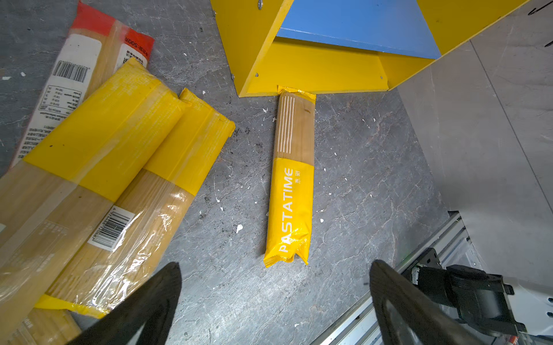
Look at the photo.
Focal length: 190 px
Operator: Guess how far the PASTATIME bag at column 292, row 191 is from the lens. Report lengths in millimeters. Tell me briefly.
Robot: Around 318 millimeters.
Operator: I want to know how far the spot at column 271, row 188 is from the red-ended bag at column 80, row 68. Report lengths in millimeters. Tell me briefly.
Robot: roughly 283 millimeters
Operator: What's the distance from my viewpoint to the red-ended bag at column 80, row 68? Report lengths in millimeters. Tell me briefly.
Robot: About 229 millimeters from the camera.
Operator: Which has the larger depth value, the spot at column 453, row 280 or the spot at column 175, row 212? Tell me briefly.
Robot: It would be the spot at column 453, row 280.
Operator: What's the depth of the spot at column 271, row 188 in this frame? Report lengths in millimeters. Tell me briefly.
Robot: The depth is 323 millimeters.
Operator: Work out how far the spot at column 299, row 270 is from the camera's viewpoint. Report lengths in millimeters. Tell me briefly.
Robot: About 322 millimeters from the camera.
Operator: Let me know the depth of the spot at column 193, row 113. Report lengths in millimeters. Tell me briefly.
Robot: Looks like 279 millimeters.
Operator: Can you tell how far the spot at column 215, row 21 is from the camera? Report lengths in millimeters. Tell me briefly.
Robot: Looks like 374 millimeters.
